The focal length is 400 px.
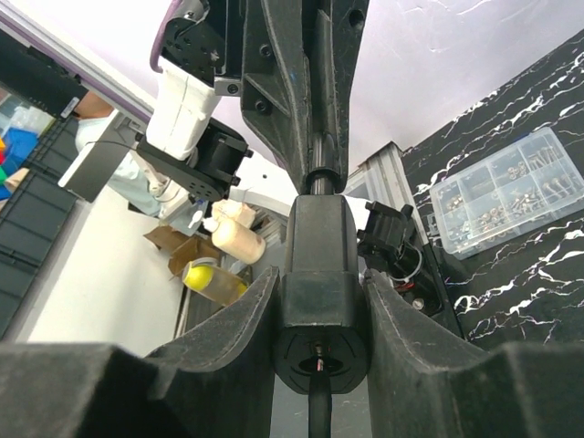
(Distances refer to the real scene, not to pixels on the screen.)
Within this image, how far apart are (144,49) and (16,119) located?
8.325 feet

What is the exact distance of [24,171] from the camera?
2.444 meters

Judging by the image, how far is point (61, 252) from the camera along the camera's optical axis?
7.721 feet

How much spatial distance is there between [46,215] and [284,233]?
1.950m

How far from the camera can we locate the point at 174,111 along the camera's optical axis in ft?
1.424

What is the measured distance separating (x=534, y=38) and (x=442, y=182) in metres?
0.331

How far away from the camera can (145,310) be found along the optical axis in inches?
99.82

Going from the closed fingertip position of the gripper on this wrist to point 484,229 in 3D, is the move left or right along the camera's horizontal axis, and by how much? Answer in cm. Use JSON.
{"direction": "right", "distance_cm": 26.5}

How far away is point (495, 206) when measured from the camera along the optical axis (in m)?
0.547

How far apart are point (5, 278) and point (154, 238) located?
2.967ft

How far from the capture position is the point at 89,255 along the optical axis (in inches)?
97.28

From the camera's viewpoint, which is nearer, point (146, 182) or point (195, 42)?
point (195, 42)

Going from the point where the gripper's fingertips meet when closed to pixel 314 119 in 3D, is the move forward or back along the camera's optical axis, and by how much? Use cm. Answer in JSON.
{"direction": "forward", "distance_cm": 2.8}

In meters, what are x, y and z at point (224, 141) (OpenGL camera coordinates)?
(-0.089, 0.103, -0.539)

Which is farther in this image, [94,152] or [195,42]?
[94,152]

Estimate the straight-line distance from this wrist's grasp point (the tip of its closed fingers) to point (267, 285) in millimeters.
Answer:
33

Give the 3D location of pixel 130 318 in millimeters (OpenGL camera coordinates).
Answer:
(-951, -590, -2436)

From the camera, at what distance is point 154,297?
264.2 centimetres

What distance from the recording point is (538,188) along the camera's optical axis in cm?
51.0

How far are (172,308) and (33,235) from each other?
900 mm

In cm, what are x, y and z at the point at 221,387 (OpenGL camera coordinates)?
(-1.1, -2.8, -6.5)

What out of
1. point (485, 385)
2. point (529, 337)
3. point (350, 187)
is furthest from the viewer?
point (350, 187)

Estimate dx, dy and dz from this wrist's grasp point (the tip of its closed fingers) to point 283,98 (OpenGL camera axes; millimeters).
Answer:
(-16, 77, -39)

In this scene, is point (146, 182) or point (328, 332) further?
point (146, 182)

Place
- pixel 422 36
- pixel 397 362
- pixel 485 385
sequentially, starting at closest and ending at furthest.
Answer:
pixel 485 385 → pixel 397 362 → pixel 422 36

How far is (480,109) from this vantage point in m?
0.720

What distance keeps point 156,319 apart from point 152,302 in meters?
0.115
